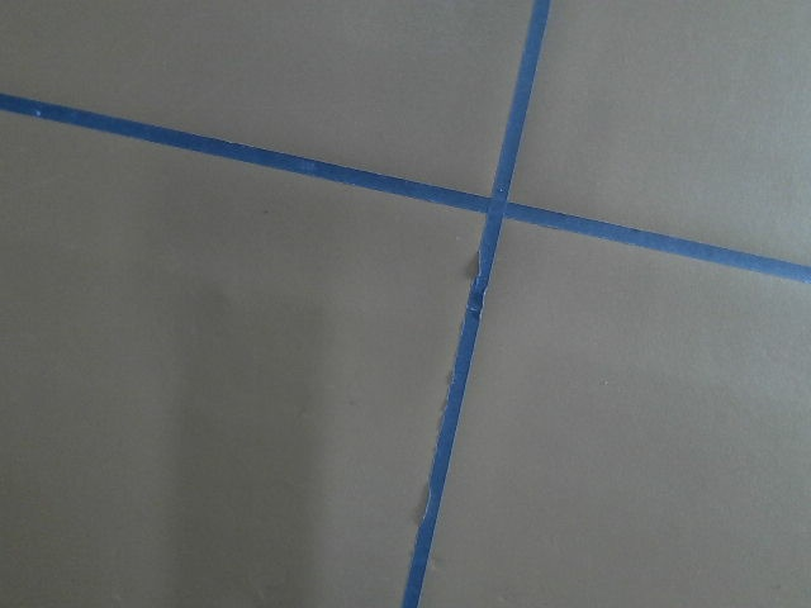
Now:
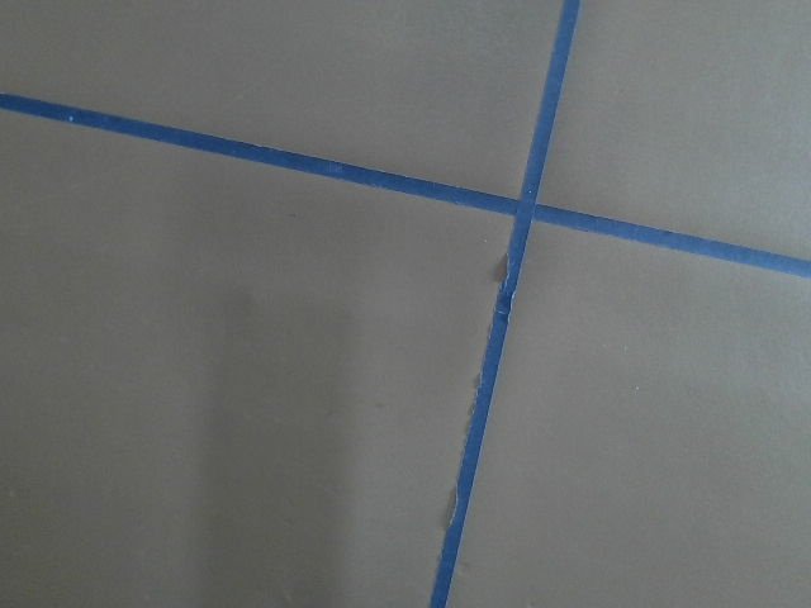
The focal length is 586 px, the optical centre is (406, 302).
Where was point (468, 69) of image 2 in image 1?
[440, 67]
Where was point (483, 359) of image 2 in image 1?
[455, 355]
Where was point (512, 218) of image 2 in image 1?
[484, 216]
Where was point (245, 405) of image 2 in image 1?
[217, 403]
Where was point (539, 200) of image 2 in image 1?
[510, 199]
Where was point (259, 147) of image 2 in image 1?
[230, 144]
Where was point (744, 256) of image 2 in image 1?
[709, 254]
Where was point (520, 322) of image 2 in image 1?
[491, 319]
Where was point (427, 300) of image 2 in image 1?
[400, 297]
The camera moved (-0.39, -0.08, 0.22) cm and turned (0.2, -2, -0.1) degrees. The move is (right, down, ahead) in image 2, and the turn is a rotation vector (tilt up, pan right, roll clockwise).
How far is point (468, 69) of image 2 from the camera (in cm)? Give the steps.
In image 1: (440, 67)
Lens distortion: small
Without the rotation = (440, 67) rotated by (-0.2, 2, 0.1) degrees = (461, 69)
Disparity in x = 461 - 468 = -7 px, too small to triangulate
Depth by eye ≈ 36.0 cm
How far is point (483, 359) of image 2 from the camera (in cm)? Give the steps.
In image 1: (455, 355)
Lens distortion: small
Without the rotation = (455, 355) rotated by (-0.2, 2, 0.1) degrees = (476, 357)
Disparity in x = 476 - 483 = -7 px, too small to triangulate
Depth by eye ≈ 36.7 cm
